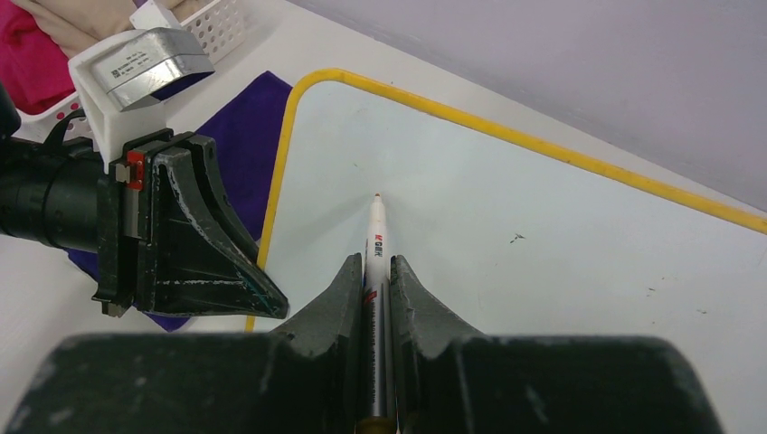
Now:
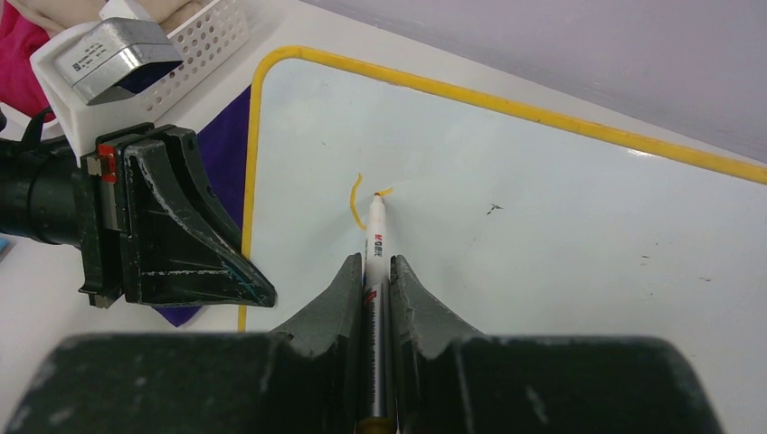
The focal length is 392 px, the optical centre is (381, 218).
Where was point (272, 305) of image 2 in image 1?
[284, 316]
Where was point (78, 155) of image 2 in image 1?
[106, 161]
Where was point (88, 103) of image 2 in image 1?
[121, 110]
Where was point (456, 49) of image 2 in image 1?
[450, 67]
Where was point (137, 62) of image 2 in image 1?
[178, 73]
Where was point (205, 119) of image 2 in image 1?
[203, 116]
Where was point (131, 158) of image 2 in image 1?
[160, 167]
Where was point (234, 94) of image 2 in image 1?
[232, 95]
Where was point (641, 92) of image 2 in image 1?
[620, 122]
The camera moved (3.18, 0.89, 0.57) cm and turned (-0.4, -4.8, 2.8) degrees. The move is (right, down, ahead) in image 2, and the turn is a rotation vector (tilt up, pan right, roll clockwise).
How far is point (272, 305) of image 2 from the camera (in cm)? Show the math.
Same point in image 1: (284, 316)
Lens distortion: small
With the camera's turn undone = (284, 316) rotated by (0.4, 4.8, -2.8) degrees = (323, 315)
Disparity in x = 323 - 272 = 51 px
Pixels from centre = 323 - 381 = -58 px
Depth = (focal length * move right - pixels from centre * move ahead) / disparity = (392 * 3.18 - (-58) * 0.57) / 51 = (1246.56 - (-33.06)) / 51 = 1279.62 / 51 = 25.1 cm
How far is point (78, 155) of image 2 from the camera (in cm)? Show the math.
Same point in image 1: (106, 161)
Lens distortion: small
With the camera's turn undone = (106, 161) rotated by (0.4, 4.8, -2.8) degrees = (150, 173)
Disparity in x = 150 - 78 = 72 px
Pixels from centre = 150 - 381 = -231 px
Depth = (focal length * move right - pixels from centre * move ahead) / disparity = (392 * 3.18 - (-231) * 0.57) / 72 = (1246.56 - (-131.67)) / 72 = 1378.23 / 72 = 19.1 cm
